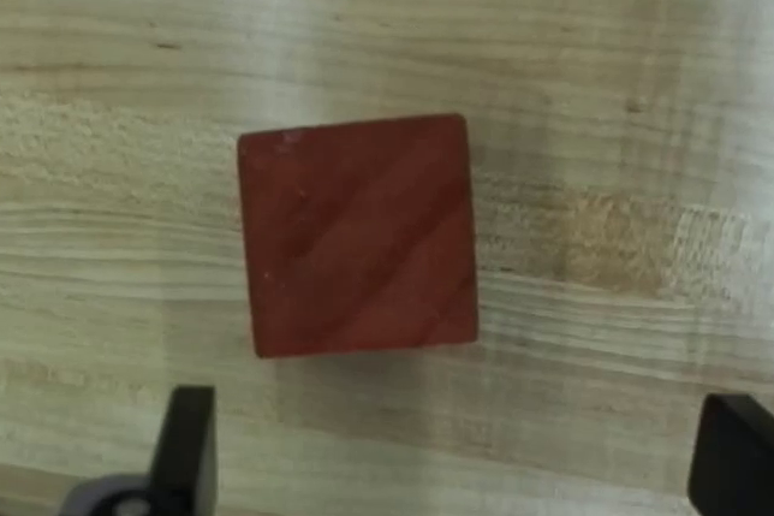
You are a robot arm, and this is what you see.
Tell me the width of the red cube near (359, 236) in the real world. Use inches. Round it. 2in
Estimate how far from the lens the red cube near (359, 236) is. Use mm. 184mm
